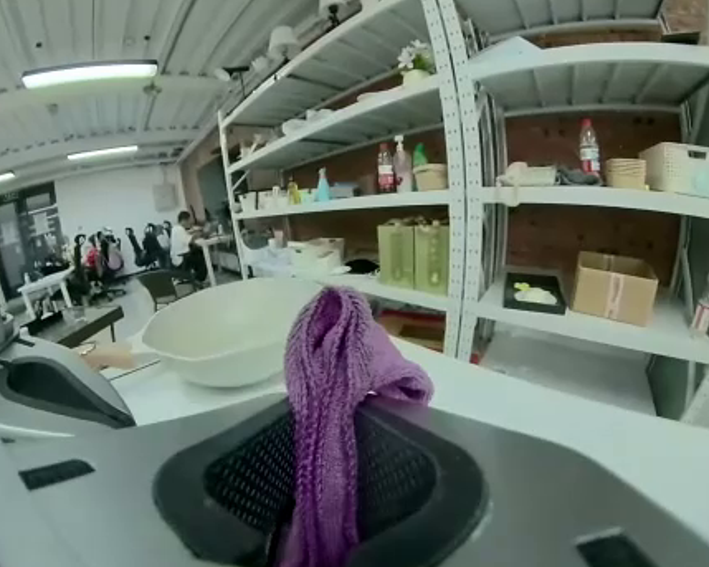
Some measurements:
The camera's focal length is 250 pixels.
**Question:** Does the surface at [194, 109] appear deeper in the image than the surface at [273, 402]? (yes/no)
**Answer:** yes

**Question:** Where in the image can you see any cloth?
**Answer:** [331, 395]

